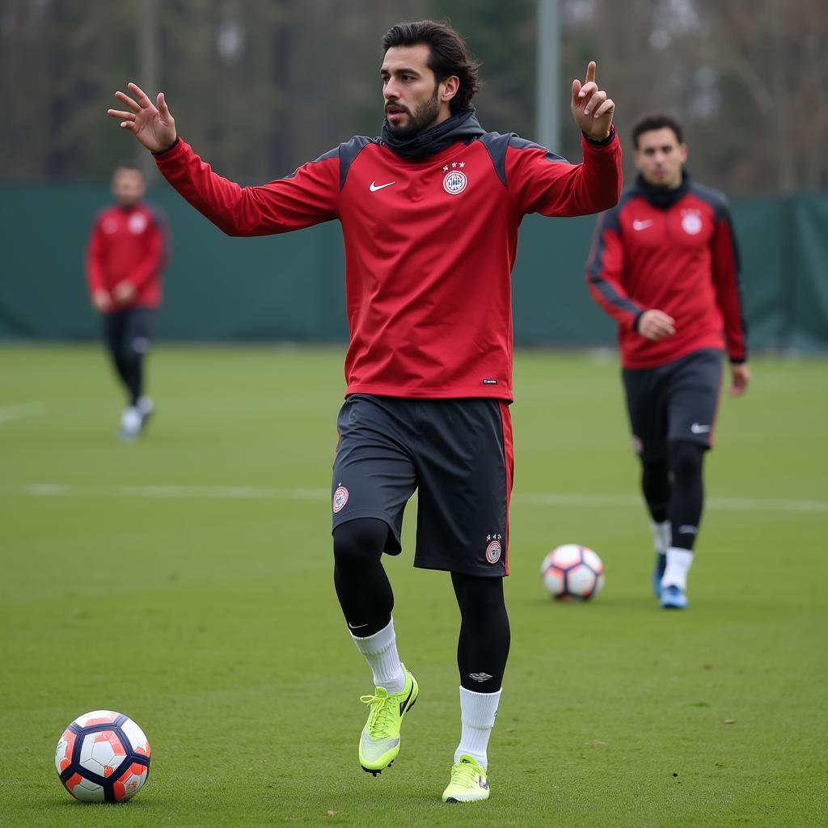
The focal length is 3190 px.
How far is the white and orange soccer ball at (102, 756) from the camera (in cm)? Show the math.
Endpoints: (54, 755), (151, 755)
Actual size ≈ 29.4 cm
Size in pixels = 151 - 54 = 97 px
Depth = focal length * actual size / size in pixels = 3190 * 29.4 / 97 = 966.9 cm
